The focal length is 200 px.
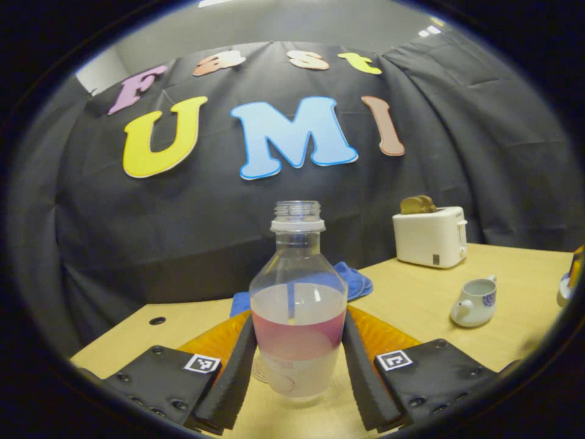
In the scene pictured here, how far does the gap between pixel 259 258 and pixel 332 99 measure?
668 mm

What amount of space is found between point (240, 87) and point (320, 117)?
31.5 cm

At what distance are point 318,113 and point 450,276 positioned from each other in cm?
66.9

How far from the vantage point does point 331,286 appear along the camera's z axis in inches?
4.00

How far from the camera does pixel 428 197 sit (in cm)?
46.3

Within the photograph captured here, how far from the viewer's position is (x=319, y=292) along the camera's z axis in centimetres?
9.7

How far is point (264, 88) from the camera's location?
532mm

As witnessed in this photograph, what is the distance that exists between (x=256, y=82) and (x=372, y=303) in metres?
0.833

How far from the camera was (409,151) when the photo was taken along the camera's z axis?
0.626 meters

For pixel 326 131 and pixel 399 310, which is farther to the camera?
pixel 326 131

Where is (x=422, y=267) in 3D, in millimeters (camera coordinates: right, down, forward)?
(369, 152, 448)

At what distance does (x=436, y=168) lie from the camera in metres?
0.649

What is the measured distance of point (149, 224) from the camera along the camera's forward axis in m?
0.471

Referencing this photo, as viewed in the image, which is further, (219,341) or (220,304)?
(220,304)

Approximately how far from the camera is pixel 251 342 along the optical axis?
0.098m

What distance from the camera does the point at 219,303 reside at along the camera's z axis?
49.4 cm

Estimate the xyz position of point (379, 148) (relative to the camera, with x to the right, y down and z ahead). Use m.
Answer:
(0.310, -0.289, 0.602)

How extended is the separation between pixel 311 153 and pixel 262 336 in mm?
554

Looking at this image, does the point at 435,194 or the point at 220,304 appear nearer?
the point at 220,304

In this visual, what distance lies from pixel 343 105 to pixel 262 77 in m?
0.324

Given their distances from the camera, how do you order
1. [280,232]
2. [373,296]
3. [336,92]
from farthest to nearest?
[336,92], [373,296], [280,232]

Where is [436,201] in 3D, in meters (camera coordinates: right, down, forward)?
(0.593, -0.088, 0.644)

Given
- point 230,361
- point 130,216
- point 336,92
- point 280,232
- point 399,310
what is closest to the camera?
point 230,361
